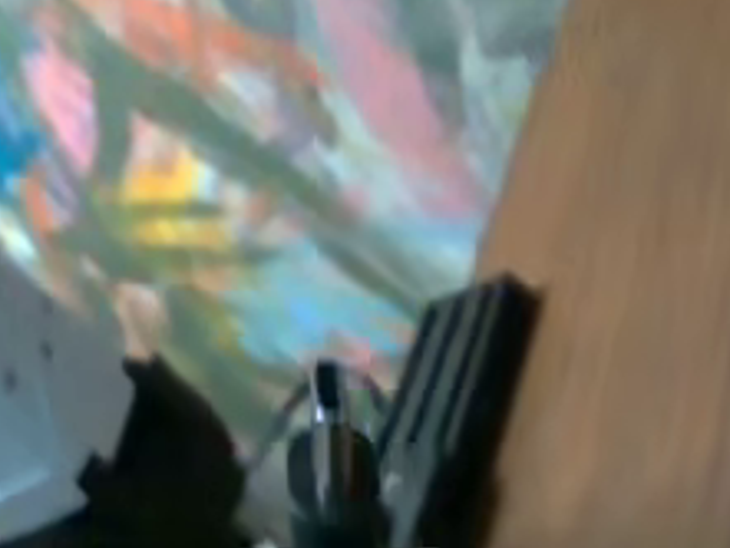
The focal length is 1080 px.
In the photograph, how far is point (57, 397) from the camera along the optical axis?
32.9cm

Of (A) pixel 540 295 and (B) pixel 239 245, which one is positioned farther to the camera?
(B) pixel 239 245

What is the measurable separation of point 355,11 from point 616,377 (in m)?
0.562

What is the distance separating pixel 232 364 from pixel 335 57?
61.9 centimetres

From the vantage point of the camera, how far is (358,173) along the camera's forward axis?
1.086 metres

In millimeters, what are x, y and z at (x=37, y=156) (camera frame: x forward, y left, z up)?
(1267, 395, 141)

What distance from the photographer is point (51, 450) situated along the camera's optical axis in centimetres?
32.4

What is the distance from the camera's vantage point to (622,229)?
513mm

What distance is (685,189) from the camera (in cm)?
49.6

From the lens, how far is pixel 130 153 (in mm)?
1195

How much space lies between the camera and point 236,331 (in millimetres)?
1416

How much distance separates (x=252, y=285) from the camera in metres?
1.320

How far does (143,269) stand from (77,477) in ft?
3.493

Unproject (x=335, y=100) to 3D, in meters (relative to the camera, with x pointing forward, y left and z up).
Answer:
(1.022, 0.030, 0.166)

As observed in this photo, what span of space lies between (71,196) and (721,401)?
3.422 ft

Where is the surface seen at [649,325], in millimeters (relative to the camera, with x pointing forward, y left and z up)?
(453, -117, -21)

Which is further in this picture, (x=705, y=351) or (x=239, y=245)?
(x=239, y=245)

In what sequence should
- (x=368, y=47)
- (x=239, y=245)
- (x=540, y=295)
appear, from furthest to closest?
1. (x=239, y=245)
2. (x=368, y=47)
3. (x=540, y=295)

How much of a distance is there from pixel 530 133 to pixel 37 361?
401 millimetres

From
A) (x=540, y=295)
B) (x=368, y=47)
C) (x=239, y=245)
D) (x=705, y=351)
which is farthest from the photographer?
(x=239, y=245)

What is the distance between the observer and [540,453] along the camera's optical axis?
0.454m

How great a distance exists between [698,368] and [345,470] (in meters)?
0.348

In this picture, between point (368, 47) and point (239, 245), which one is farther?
point (239, 245)
